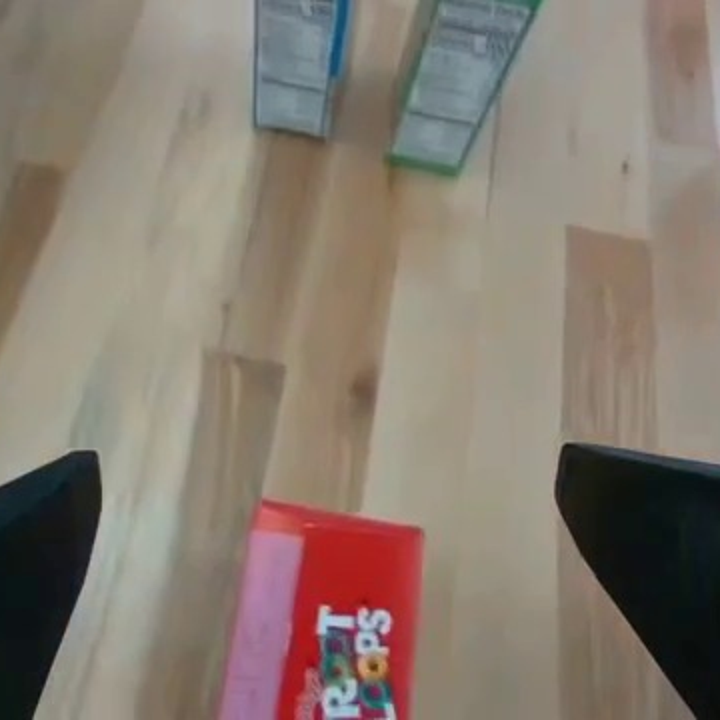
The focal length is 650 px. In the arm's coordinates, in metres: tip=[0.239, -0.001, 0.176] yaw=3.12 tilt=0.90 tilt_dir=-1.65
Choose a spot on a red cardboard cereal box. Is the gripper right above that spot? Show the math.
Red cardboard cereal box: at (327, 617)
Where the gripper would land: (286, 582)
Offset right in the picture ≈ 0.010 m
Offset up in the picture ≈ -0.009 m
Picture right, in the arm's axes = (cos(yaw), sin(yaw)) = (cos(3.12), sin(3.12)) = (-1.000, 0.022)
Picture up, in the arm's axes = (-sin(yaw), cos(yaw)) = (-0.022, -1.000)
Move = offset right * picture right + offset up * picture up = 0.010 * (-1.000, 0.022) + (-0.009) * (-0.022, -1.000) = (-0.010, 0.009) m
Goal = tip + move = (0.239, -0.001) + (-0.010, 0.009) = (0.229, 0.008) m
Distance to move = sqrt((-0.010)^2 + 0.009^2) = 0.013 m
Lined up (within 0.02 m)? 0.013 < 0.02, so yes
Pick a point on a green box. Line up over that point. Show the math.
Green box: at (469, 33)
Where the gripper would land: (286, 582)
Offset right in the picture ≈ 0.082 m
Offset up in the picture ≈ 0.234 m
Picture right, in the arm's axes = (cos(yaw), sin(yaw)) = (cos(3.12), sin(3.12)) = (-1.000, 0.022)
Picture up, in the arm's axes = (-sin(yaw), cos(yaw)) = (-0.022, -1.000)
Move = offset right * picture right + offset up * picture up = 0.082 * (-1.000, 0.022) + 0.234 * (-0.022, -1.000) = (-0.087, -0.232) m
Goal = tip + move = (0.239, -0.001) + (-0.087, -0.232) = (0.152, -0.233) m
Distance to move = sqrt((-0.087)^2 + (-0.232)^2) = 0.248 m
Lined up before the move (within 0.02 m)? 0.248 >= 0.02, so no
